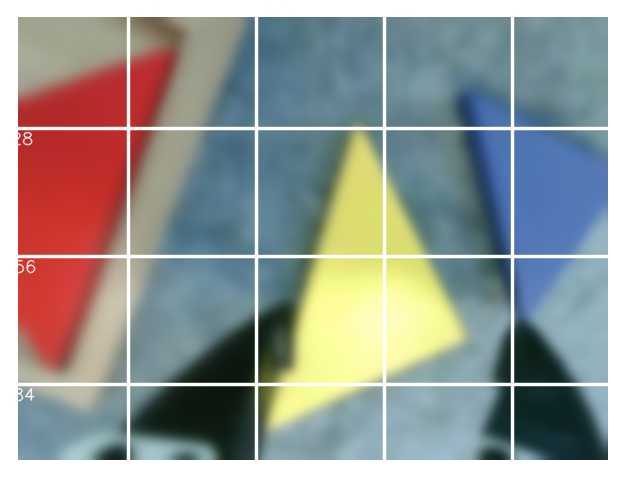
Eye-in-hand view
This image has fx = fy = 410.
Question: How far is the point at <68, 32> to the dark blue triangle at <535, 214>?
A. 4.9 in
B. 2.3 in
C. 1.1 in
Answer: A

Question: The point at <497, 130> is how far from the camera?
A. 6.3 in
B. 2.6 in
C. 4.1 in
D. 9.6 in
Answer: C

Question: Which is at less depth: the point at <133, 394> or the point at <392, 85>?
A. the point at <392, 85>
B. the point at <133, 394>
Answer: A

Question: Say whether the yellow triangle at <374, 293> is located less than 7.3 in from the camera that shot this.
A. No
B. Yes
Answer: B

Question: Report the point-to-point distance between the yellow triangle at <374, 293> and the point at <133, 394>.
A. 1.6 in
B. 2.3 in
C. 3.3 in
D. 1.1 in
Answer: C

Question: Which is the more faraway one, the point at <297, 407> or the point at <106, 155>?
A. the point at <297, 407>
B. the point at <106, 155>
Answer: A

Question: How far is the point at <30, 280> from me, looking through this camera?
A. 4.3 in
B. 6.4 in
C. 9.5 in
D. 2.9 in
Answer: A

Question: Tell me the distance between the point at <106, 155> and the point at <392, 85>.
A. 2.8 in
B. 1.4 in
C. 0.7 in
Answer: A

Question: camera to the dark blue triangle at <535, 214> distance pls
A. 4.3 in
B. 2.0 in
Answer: A

